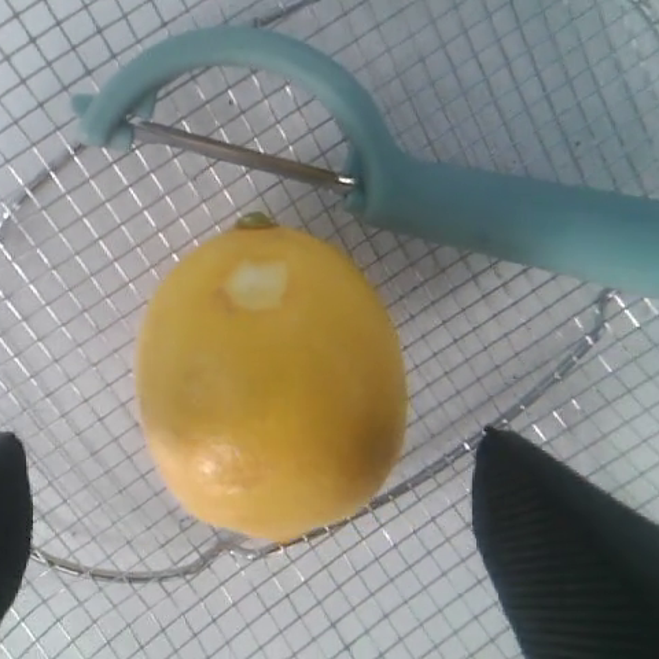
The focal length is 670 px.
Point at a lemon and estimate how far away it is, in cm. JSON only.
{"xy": [271, 391], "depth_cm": 11.8}
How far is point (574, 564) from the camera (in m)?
0.087
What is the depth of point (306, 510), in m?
0.125
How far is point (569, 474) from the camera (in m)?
0.099
